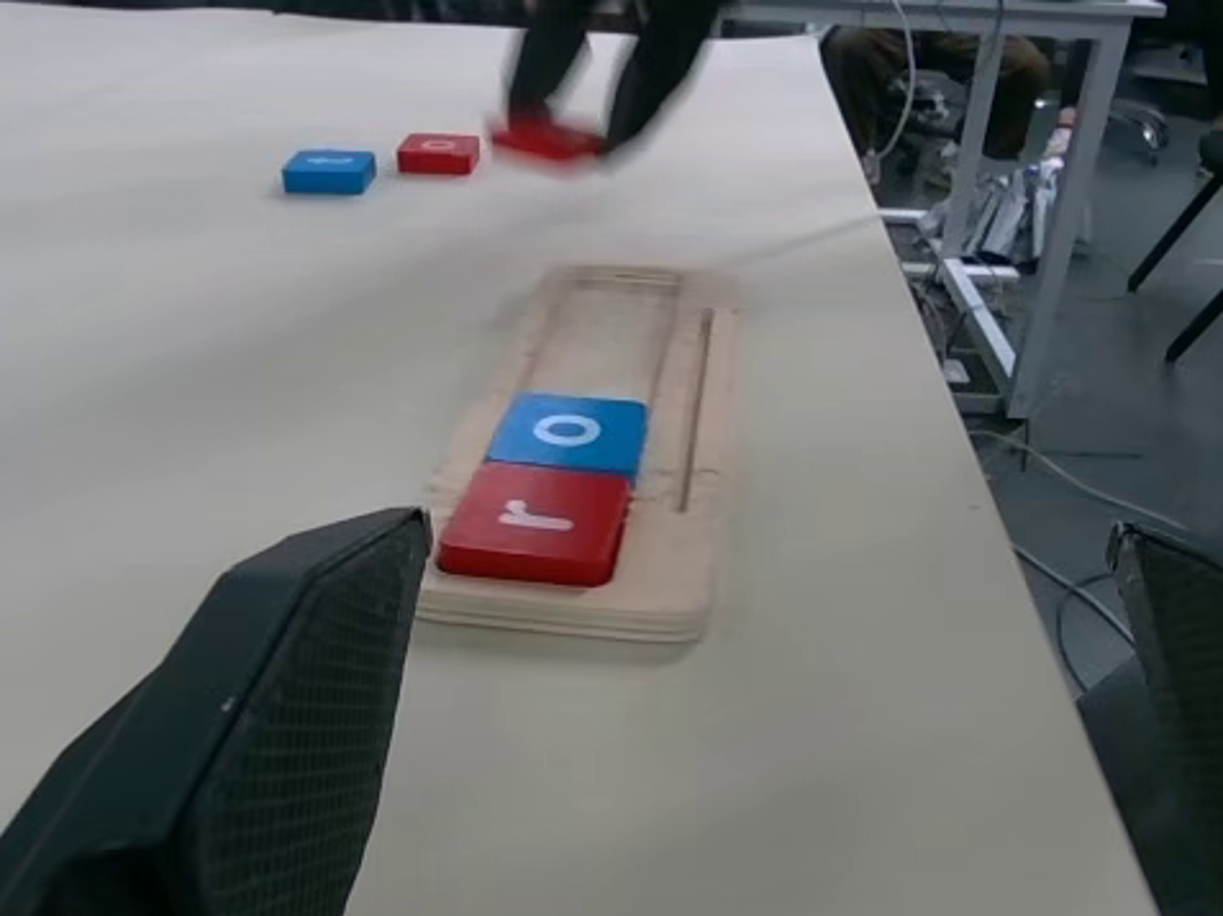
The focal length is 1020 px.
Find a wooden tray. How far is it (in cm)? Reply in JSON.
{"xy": [608, 332], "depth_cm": 27.4}
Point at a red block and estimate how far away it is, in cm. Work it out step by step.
Position in the image: (529, 524)
Edges: (451, 516), (622, 533)
Apparent size = √((622 - 451)² + (533 - 516)²) = 172 px
Physical size ≈ 3.2 cm
Depth = focal length · physical size / apparent size = 1020 · 3.2 / 172 = 19.0 cm
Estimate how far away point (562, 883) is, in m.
0.131
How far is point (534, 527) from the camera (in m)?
0.184
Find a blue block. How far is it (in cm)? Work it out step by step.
Position in the image: (552, 429)
Edges: (502, 423), (644, 441)
Apparent size = √((644 - 502)² + (441 - 423)²) = 143 px
Physical size ≈ 3.1 cm
Depth = focal length · physical size / apparent size = 1020 · 3.1 / 143 = 22.1 cm
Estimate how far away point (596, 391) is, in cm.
24.5
